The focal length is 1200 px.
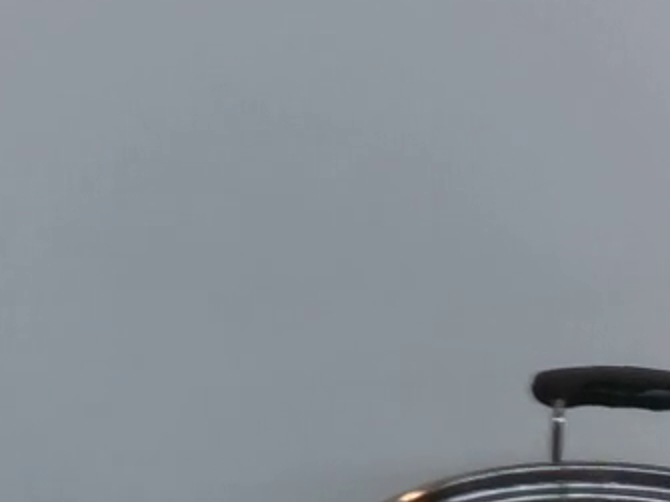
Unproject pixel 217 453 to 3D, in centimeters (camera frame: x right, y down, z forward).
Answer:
(-6.0, 10.2, 60.7)

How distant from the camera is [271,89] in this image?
54.1 cm

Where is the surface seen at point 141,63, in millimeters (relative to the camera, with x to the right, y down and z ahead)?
(-84, -82, 529)

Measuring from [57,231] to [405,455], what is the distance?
21.1 centimetres

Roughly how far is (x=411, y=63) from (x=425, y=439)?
196mm

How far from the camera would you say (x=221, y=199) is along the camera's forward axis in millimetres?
558

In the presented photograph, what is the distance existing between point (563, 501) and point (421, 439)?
0.16 m

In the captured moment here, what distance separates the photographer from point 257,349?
58.9 centimetres

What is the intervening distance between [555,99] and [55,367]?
0.27 meters

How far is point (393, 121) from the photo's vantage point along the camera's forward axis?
0.55 metres

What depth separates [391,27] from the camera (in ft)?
1.75

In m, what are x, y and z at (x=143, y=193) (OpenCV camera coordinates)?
(-0.088, -0.027, 0.553)

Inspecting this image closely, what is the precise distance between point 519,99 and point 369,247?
0.10 meters

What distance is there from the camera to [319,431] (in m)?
0.61

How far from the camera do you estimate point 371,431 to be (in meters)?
0.61

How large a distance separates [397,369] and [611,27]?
0.629 ft

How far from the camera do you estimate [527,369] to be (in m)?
0.61

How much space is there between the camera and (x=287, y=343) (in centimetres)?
59.0
